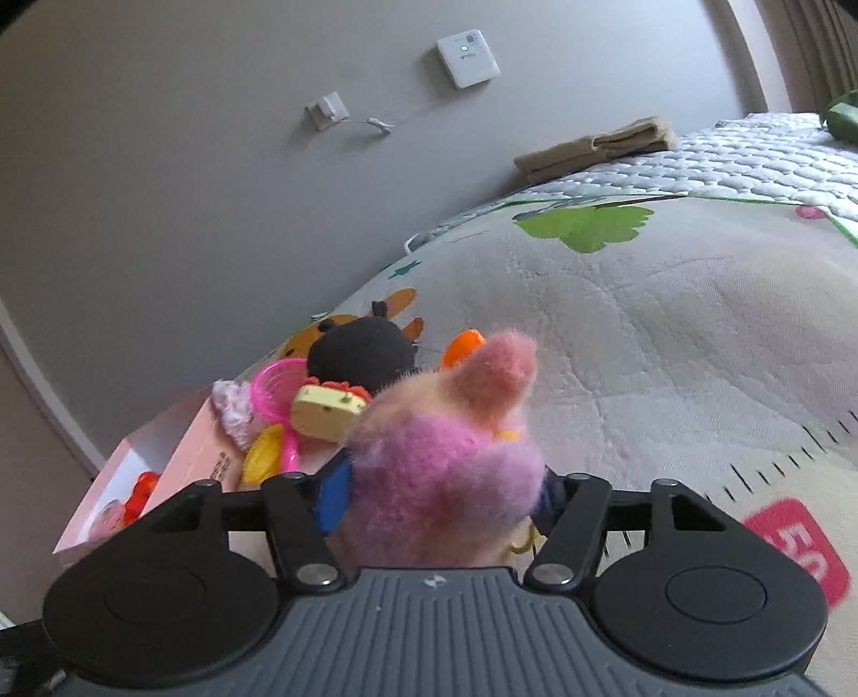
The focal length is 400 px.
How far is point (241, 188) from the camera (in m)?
0.91
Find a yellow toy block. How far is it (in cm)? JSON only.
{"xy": [327, 410], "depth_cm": 25.6}
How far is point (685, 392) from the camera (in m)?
0.16
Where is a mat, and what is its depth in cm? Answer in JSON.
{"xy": [671, 321], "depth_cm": 20.0}
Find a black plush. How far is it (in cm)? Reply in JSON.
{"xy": [362, 351], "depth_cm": 27.7}
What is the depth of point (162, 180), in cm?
84.8
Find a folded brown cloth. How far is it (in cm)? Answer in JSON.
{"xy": [596, 147], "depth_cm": 75.1}
